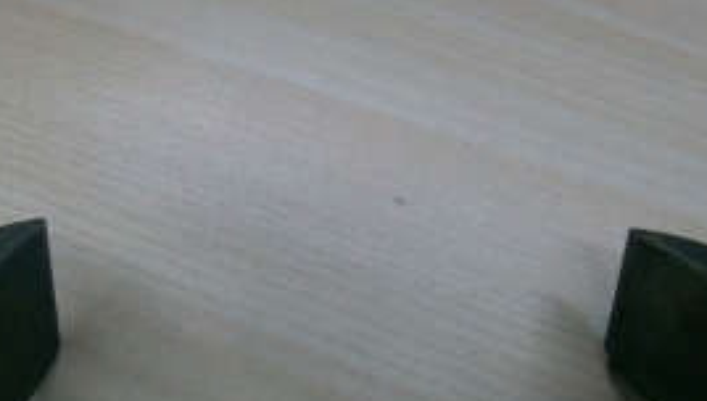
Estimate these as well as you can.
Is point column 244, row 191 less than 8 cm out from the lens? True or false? False
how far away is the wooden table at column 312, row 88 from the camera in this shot 13.9 cm
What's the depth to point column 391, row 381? 10.3 cm
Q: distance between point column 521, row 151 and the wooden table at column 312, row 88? 5.0 cm
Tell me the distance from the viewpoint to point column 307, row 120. 13.5 cm
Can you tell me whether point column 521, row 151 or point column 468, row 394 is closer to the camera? Point column 468, row 394
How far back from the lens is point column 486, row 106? 14.0 cm
